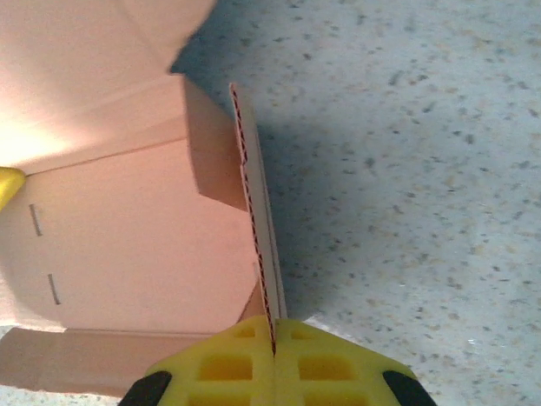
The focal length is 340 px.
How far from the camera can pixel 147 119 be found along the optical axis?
0.470 ft

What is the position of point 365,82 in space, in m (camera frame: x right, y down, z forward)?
(0.036, -0.046, 0.129)

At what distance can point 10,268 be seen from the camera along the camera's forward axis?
0.219m

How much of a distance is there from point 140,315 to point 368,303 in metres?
0.123

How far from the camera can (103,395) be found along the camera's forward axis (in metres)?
0.162

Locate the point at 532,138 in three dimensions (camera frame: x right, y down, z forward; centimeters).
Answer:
(8.8, -2.2, 11.3)

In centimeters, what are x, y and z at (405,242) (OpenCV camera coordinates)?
(5.3, 1.5, 13.3)

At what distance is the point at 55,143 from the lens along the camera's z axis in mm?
162

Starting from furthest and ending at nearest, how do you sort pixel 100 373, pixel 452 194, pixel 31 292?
1. pixel 31 292
2. pixel 100 373
3. pixel 452 194

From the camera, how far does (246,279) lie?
160 millimetres

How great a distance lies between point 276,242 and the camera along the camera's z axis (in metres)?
0.153

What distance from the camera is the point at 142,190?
0.171 metres

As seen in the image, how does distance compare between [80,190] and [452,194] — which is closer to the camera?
[452,194]

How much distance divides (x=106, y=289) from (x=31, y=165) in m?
0.080

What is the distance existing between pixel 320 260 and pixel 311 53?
0.085m

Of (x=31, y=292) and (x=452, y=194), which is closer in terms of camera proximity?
(x=452, y=194)

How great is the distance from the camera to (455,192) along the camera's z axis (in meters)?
0.124

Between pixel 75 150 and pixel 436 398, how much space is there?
0.659 ft

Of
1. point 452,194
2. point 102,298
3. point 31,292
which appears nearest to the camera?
point 452,194

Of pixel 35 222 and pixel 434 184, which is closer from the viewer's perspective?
pixel 434 184

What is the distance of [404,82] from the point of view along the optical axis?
124 millimetres

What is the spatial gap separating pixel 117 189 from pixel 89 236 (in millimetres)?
37

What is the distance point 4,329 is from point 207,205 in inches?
8.06
